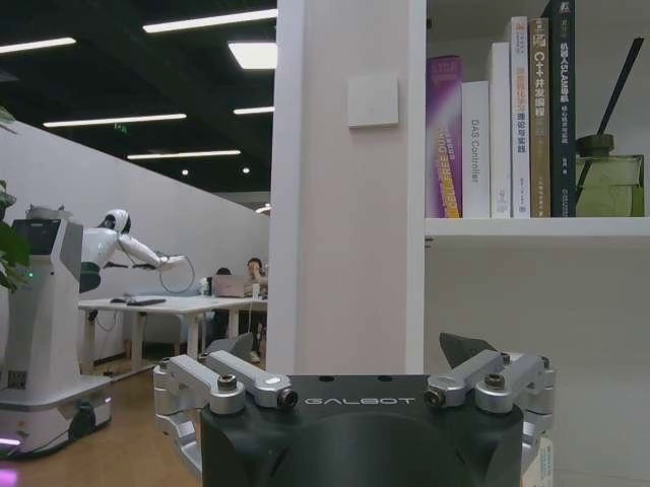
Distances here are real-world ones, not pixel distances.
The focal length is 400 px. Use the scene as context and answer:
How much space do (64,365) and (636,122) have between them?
267.0cm

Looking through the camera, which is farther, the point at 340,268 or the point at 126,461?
the point at 126,461

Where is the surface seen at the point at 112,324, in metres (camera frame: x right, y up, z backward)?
(-2.074, -0.756, -3.903)

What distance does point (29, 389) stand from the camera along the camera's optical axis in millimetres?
2089

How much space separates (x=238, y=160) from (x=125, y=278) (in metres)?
3.273

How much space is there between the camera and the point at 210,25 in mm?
4520

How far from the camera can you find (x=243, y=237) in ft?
21.579

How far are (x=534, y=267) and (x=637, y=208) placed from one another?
16.3 centimetres

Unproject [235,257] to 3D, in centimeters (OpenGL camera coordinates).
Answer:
(-139.9, -15.8, -629.6)

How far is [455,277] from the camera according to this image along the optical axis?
2.067ft

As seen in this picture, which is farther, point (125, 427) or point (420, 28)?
point (125, 427)

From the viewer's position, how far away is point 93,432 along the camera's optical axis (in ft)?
7.854

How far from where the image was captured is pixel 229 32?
4736 mm

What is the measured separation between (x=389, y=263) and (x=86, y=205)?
4.035 metres

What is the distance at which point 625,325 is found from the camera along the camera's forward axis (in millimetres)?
576

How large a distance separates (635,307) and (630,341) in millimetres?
49

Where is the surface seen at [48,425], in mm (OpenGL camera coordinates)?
(-1449, -941, -2090)

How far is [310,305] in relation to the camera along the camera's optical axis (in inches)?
27.54

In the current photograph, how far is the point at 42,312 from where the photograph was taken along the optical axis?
2.137 m

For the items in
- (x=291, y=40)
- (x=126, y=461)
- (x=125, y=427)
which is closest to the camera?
(x=291, y=40)

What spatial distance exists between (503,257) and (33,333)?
2.403 metres

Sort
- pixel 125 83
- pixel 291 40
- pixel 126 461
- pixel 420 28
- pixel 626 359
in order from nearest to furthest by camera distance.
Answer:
pixel 420 28 < pixel 626 359 < pixel 291 40 < pixel 126 461 < pixel 125 83

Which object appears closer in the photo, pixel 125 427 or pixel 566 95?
pixel 566 95
